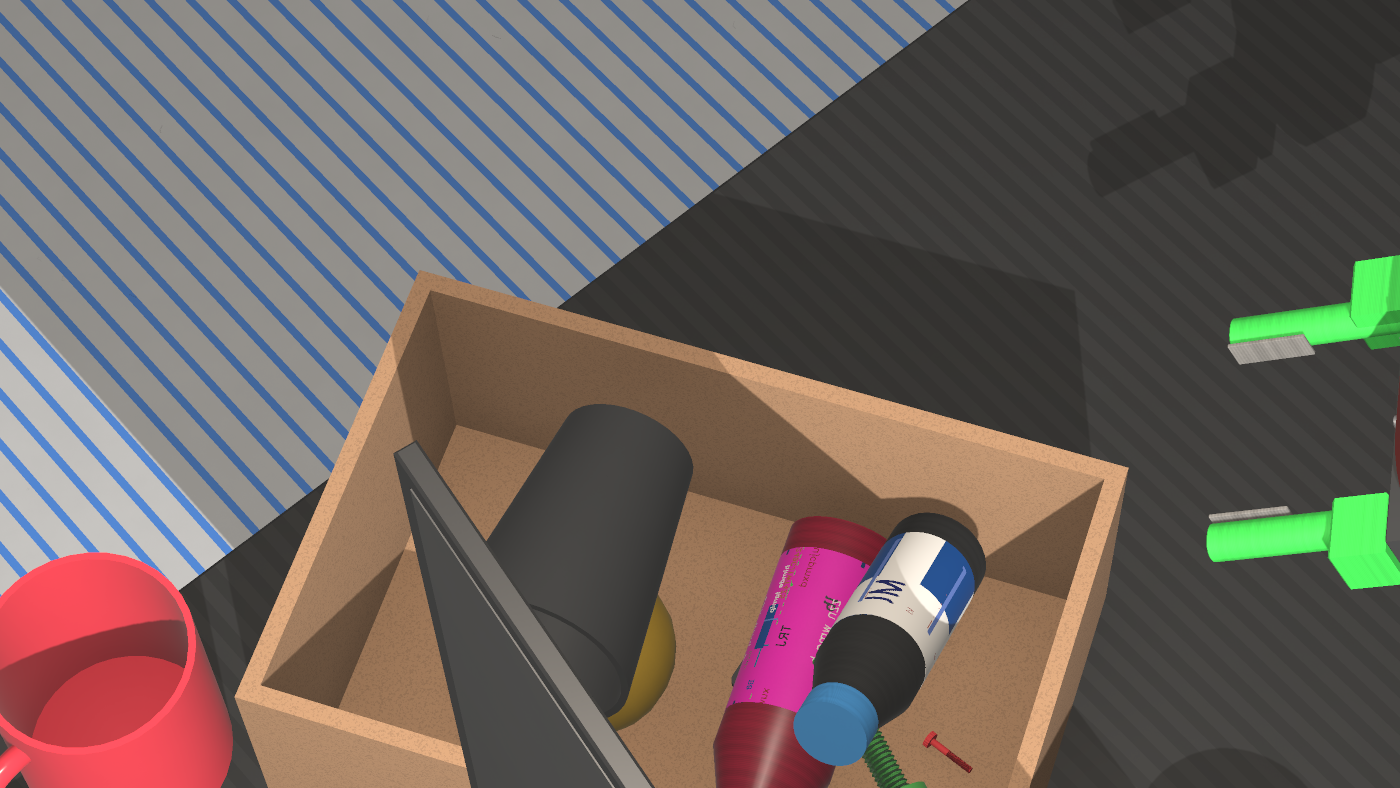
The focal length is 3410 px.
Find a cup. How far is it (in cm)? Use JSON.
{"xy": [597, 539], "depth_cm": 130.8}
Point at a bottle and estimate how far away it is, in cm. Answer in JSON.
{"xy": [889, 635], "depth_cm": 132.5}
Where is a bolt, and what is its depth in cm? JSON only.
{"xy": [945, 751], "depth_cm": 141.0}
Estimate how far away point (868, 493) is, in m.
1.422
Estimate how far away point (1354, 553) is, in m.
1.162
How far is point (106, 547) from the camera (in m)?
2.454
